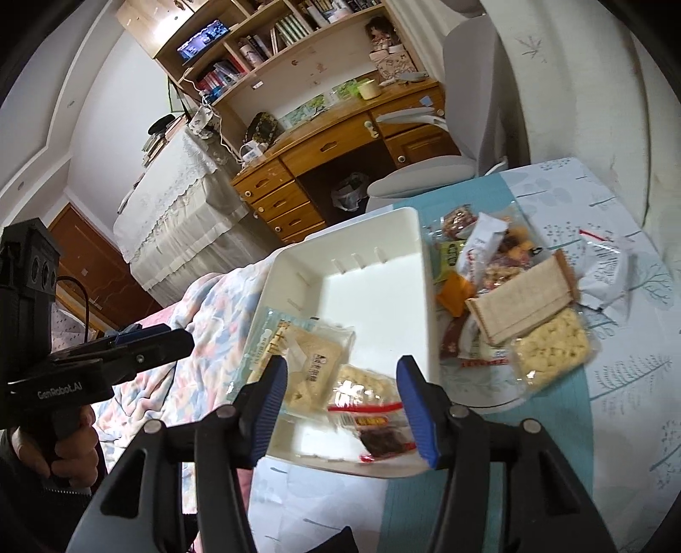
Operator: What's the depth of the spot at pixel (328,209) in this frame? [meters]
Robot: Its depth is about 1.48 m.
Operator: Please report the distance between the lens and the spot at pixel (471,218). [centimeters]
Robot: 34 cm or so.
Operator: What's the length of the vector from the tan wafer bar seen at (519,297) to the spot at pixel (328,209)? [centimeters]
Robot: About 138 cm.
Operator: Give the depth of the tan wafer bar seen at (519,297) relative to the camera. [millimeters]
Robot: About 222 mm.
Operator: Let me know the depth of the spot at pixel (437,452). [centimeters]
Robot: Roughly 7 cm.
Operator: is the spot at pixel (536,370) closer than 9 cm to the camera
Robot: no
